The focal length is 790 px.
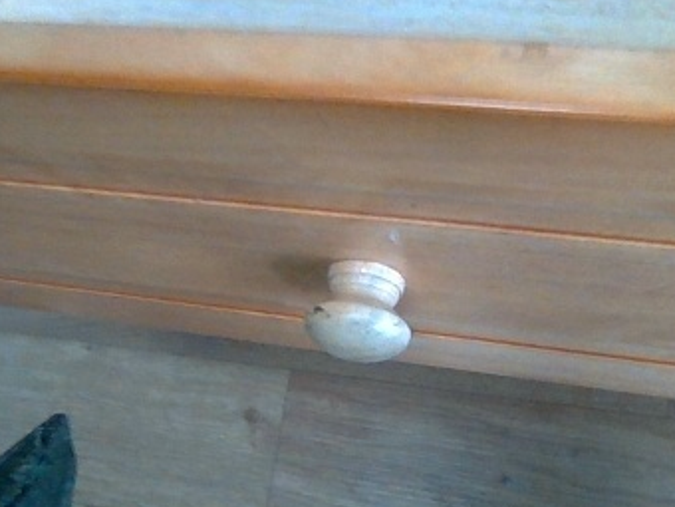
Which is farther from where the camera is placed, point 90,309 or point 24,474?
point 90,309

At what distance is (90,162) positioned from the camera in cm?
16.3

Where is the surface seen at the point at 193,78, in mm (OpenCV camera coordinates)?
(-24, -30, 133)

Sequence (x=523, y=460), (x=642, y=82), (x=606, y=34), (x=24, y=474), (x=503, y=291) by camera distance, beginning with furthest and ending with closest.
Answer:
1. (x=523, y=460)
2. (x=606, y=34)
3. (x=503, y=291)
4. (x=642, y=82)
5. (x=24, y=474)

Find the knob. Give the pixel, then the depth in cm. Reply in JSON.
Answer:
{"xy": [362, 311], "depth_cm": 17.6}

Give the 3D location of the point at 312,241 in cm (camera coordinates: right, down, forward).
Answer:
(-0.6, -0.3, 17.9)

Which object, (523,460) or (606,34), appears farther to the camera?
(523,460)

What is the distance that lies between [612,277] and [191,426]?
405 millimetres

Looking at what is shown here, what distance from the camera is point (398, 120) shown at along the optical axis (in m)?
0.131

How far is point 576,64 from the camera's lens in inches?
4.85

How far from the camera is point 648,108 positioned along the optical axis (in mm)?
119

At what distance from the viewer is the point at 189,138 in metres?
0.148

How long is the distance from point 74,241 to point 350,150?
9.8 cm

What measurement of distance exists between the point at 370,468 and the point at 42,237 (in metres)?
0.336

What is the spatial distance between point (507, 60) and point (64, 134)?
8.6cm

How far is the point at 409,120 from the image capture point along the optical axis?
5.12 inches

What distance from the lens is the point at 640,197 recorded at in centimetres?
13.8

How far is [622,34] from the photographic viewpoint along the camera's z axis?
254mm
